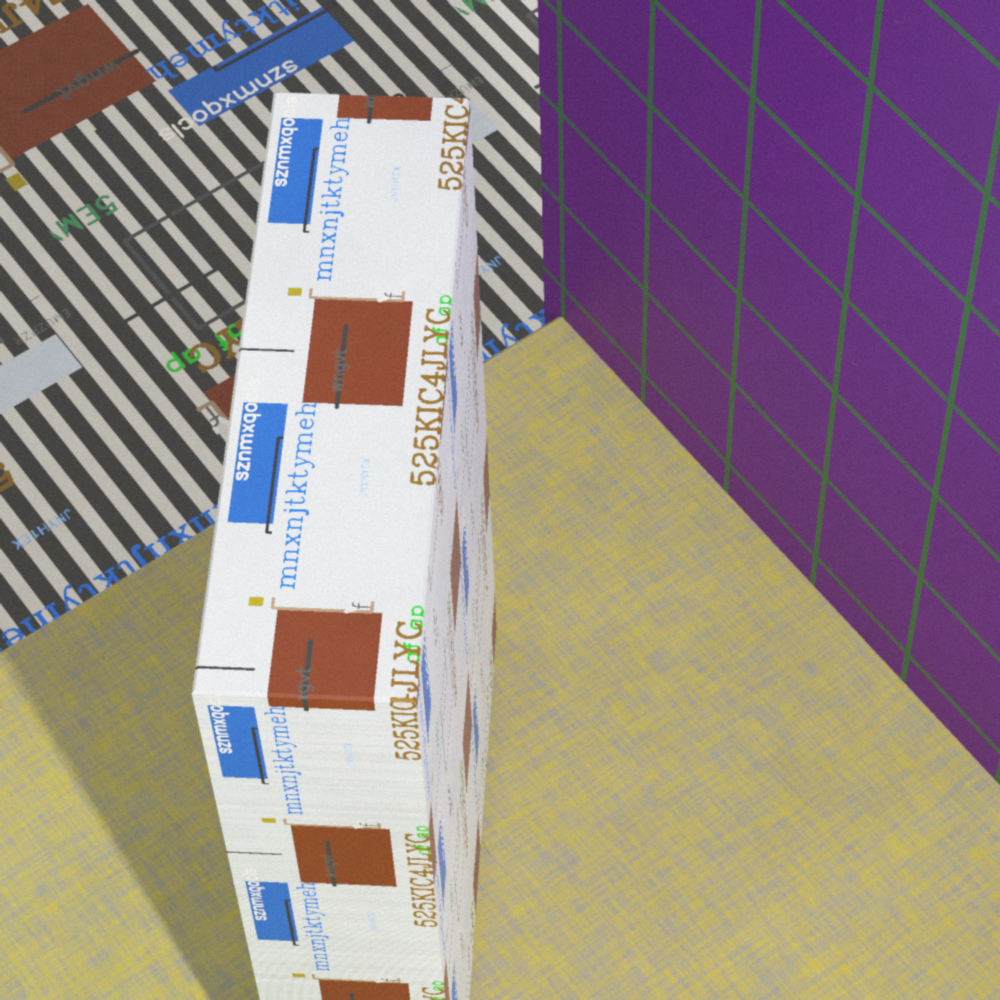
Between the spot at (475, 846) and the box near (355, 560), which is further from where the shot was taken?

the spot at (475, 846)

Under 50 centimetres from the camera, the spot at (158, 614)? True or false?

false

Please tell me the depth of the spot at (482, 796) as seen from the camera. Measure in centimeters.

105.1 centimetres

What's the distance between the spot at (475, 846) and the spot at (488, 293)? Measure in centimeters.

128.1 centimetres

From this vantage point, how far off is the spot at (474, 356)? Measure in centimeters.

91.9 centimetres

